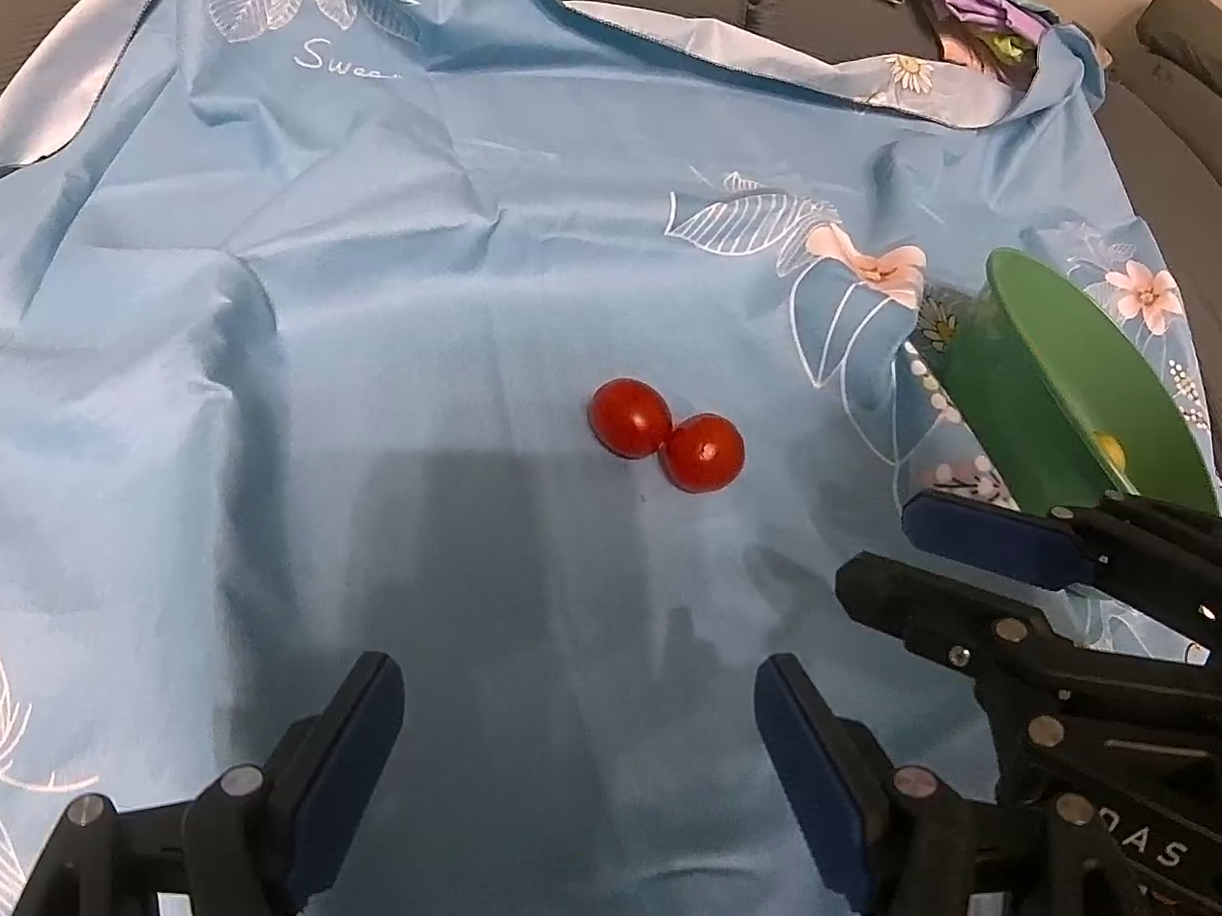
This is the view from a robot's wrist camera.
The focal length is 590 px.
Imagine someone sliding the red tomato at (630, 416) over to the blue cloth at (222, 407). Right or left, in the image?

left

Compared with the green bowl at (1059, 398), is the blue cloth at (222, 407) on the right or the left in the picture?

left

Is the red tomato at (630, 416) too wide to fit in the gripper, which opens to 6 centimeters? (yes/no)

no

